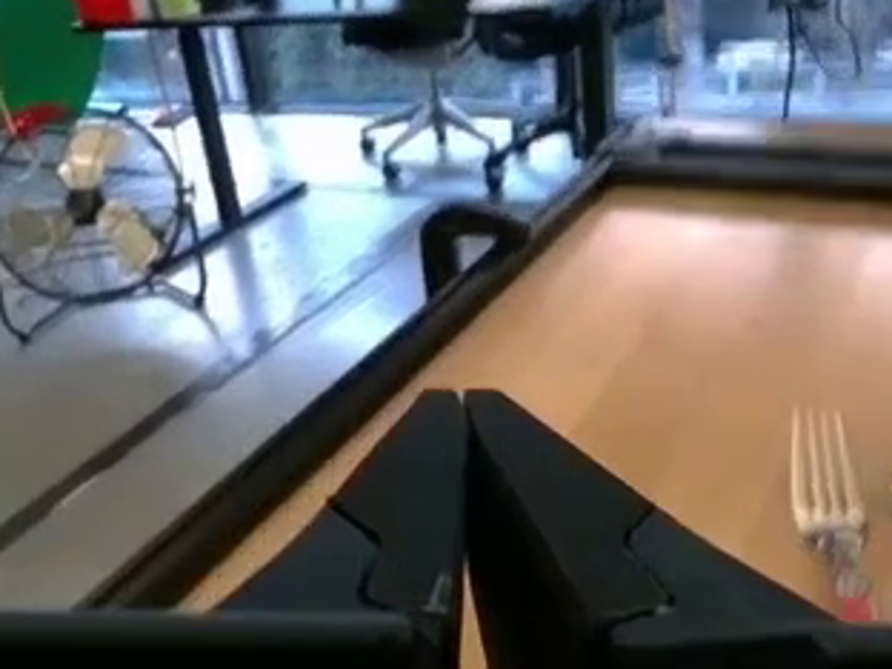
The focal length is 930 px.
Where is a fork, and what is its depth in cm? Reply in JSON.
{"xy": [821, 478], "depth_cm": 39.5}
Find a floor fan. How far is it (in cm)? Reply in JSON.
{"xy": [90, 212], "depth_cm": 280.1}
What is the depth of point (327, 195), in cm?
343.5
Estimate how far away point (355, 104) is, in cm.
395.4
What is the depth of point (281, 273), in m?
2.87
